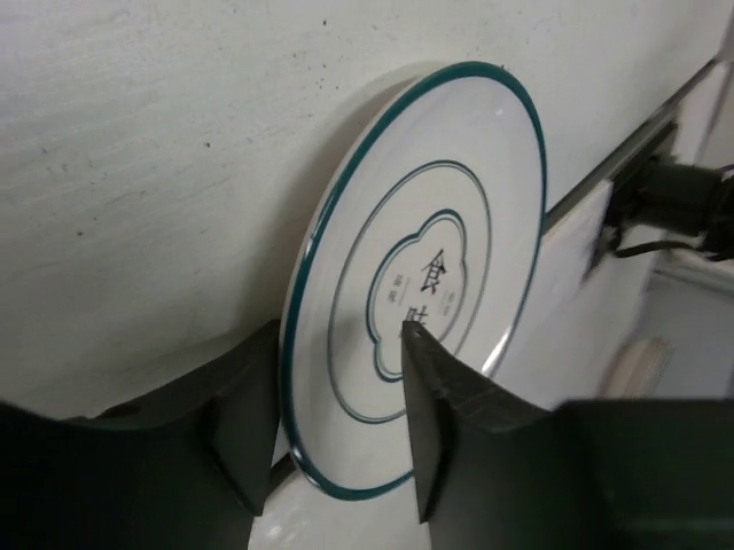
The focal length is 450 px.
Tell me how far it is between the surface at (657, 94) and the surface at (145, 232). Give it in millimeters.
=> 451 millimeters
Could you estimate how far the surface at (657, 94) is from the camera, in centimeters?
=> 39.2 centimeters
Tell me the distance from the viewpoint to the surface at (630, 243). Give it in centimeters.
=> 50.1 centimeters
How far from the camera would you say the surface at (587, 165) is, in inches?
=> 12.8 inches
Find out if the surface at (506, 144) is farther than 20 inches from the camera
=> no
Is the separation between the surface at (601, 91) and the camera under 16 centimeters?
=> no
